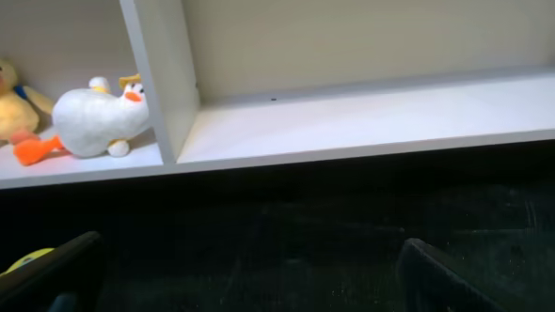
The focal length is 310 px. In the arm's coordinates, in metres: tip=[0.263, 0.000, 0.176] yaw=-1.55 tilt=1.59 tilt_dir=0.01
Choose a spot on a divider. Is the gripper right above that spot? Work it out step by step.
Divider: pixel (156, 68)
Spot straight below the gripper: below the image
Error right in the image ~ -0.091 m
Error up in the image ~ 0.212 m
Image right, in the arm's axes = (cos(yaw), sin(yaw)) = (cos(-1.55), sin(-1.55)) = (0.021, -1.000)
Image up, in the arm's axes = (-sin(yaw), cos(yaw)) = (1.000, 0.021)
Move = error right * image right + error up * image up = -0.091 * (0.021, -1.000) + 0.212 * (1.000, 0.021) = (0.210, 0.095) m
New position = tip + move = (0.263, 0.000) + (0.210, 0.095) = (0.473, 0.095) m
Length of the move = sqrt(0.210**2 + 0.095**2) = 0.230 m
Lined up (within 0.02 m)? 0.230 >= 0.02, so no
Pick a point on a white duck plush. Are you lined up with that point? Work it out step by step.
White duck plush: pixel (94, 119)
Spot straight below the gripper: below the image
Error right in the image ~ -0.175 m
Error up in the image ~ 0.224 m
Image right, in the arm's axes = (cos(yaw), sin(yaw)) = (cos(-1.55), sin(-1.55)) = (0.021, -1.000)
Image up, in the arm's axes = (-sin(yaw), cos(yaw)) = (1.000, 0.021)
Move = error right * image right + error up * image up = -0.175 * (0.021, -1.000) + 0.224 * (1.000, 0.021) = (0.220, 0.180) m
New position = tip + move = (0.263, 0.000) + (0.220, 0.180) = (0.483, 0.180) m
Length of the move = sqrt(0.220**2 + 0.180**2) = 0.284 m
Lined up (within 0.02 m)? 0.284 >= 0.02, so no
